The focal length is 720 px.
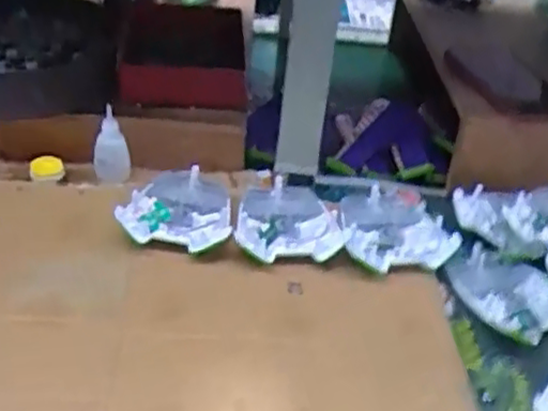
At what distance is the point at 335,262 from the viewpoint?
2.072 ft

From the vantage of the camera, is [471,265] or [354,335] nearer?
[354,335]

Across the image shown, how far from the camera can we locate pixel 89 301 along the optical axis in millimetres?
570

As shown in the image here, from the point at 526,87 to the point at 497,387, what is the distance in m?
0.486

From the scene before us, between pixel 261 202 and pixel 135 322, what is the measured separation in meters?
0.173

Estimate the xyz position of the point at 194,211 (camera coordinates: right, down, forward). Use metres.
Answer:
(-0.073, 0.005, 0.658)

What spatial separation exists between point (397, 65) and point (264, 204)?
41.3cm

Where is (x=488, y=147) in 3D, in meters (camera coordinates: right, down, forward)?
(0.211, -0.057, 0.704)

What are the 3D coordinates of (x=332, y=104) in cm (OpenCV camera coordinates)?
(7.0, -12.2, 86.7)

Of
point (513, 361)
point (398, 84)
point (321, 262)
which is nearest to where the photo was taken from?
point (513, 361)

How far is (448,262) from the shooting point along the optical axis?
0.634 metres

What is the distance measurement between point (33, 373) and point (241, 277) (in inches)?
7.14

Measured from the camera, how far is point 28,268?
1.980ft

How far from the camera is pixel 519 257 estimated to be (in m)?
0.652

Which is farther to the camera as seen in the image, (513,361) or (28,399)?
(513,361)

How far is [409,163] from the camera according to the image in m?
0.831

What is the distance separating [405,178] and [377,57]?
29.8cm

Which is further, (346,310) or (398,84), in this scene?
(398,84)

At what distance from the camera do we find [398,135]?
81.7cm

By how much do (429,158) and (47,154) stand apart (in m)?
0.405

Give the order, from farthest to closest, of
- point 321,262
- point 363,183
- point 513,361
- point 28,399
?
1. point 363,183
2. point 321,262
3. point 513,361
4. point 28,399

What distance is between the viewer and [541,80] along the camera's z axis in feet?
2.994

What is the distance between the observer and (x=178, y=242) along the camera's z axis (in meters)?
0.622
